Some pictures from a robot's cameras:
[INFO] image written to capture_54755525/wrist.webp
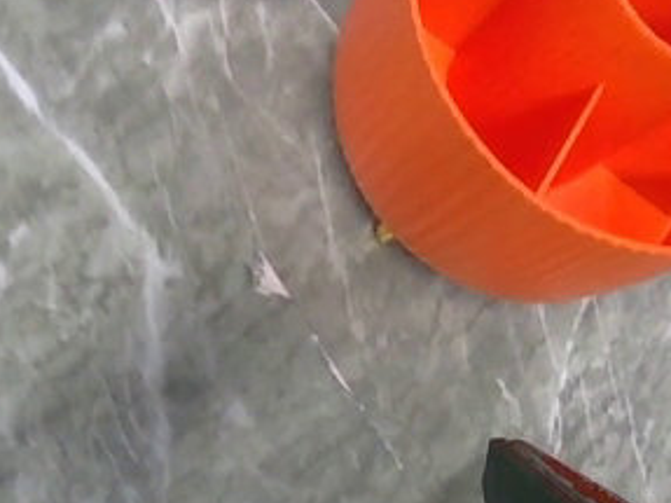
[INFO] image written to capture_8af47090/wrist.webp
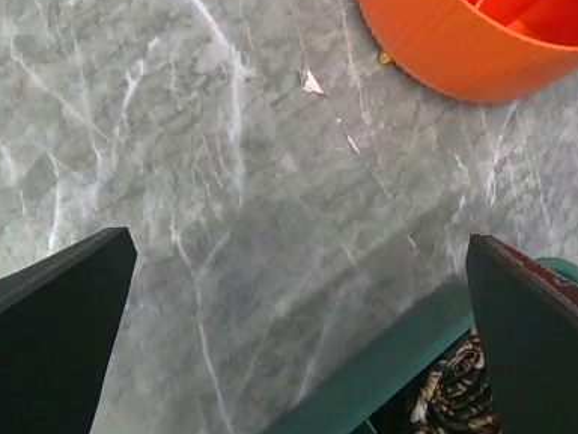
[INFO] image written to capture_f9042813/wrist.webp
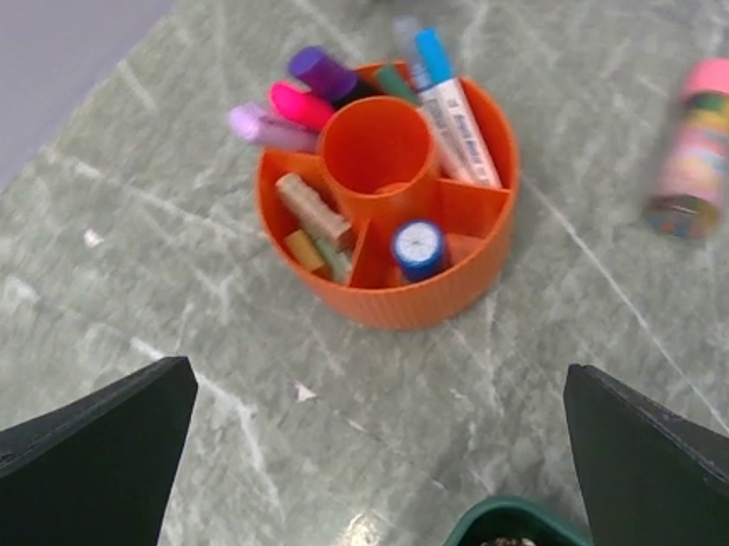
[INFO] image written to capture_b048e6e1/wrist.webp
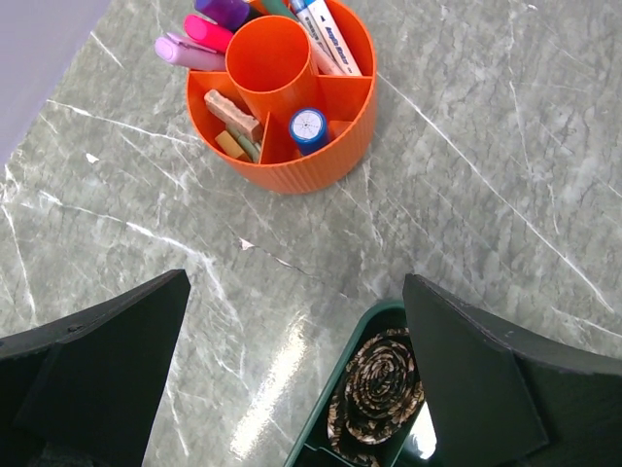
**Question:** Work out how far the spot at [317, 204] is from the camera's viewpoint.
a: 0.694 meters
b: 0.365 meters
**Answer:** b

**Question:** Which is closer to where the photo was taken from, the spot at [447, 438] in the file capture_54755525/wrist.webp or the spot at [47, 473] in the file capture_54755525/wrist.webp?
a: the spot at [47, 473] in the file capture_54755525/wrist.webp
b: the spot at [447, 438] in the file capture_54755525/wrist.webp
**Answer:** a

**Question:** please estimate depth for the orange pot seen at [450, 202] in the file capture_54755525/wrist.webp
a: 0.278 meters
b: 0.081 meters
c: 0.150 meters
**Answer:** a

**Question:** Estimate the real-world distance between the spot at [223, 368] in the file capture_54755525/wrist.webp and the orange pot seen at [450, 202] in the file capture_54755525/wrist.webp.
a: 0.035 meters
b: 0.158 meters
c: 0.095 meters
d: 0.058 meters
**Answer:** c

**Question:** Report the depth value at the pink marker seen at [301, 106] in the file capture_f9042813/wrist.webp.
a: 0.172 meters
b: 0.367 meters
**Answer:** b

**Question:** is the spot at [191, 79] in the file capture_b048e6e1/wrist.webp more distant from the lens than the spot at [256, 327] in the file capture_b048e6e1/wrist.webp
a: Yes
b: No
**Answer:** b

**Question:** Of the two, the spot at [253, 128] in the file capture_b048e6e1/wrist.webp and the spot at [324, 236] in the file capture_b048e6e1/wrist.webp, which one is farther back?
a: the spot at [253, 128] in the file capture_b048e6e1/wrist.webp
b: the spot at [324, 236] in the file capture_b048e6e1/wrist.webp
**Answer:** b

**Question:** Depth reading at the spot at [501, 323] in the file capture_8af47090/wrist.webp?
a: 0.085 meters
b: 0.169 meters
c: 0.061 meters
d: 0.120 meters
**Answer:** d

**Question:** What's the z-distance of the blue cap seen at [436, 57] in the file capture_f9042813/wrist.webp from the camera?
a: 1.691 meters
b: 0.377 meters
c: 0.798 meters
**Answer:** b

